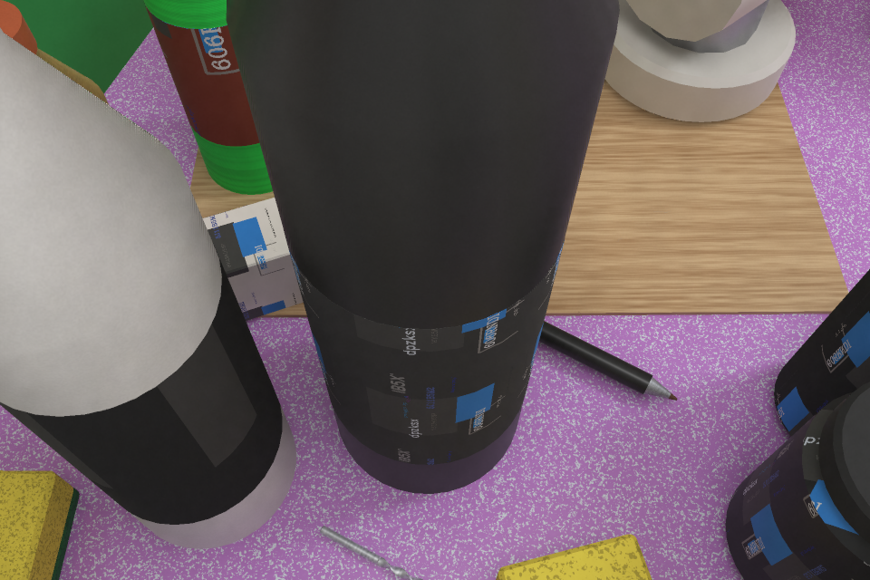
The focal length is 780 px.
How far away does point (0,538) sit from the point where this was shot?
Along the camera's viewing axis, point (0,538) is 0.311 m out.

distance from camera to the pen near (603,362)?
The camera is separated from the pen near (603,362) by 0.371 m.

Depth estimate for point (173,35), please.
The camera sees point (173,35) at a depth of 0.345 m.

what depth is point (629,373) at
Point (629,373) sits 0.368 m from the camera.

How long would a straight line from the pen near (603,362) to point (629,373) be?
The pen near (603,362) and point (629,373) are 0.013 m apart.

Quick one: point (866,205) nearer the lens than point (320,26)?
no

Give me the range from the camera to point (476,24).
The scene depth at point (476,24) is 0.142 m.

